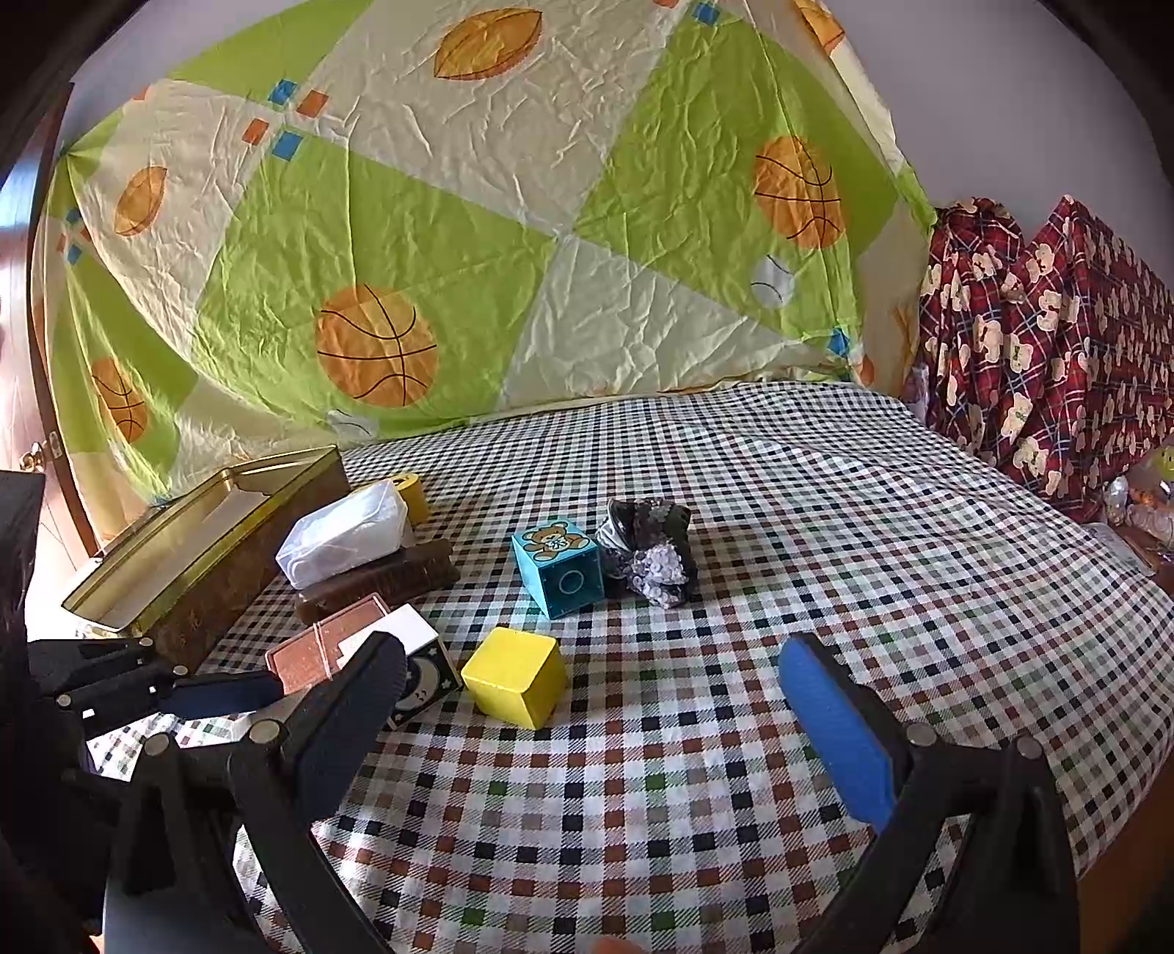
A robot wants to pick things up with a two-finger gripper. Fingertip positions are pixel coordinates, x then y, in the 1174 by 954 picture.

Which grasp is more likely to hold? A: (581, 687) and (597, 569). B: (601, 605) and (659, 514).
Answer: B

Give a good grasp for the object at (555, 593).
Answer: [[523, 597], [699, 556]]

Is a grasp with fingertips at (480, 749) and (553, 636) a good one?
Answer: Yes

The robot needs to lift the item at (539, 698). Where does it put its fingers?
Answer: [[520, 738], [577, 661]]

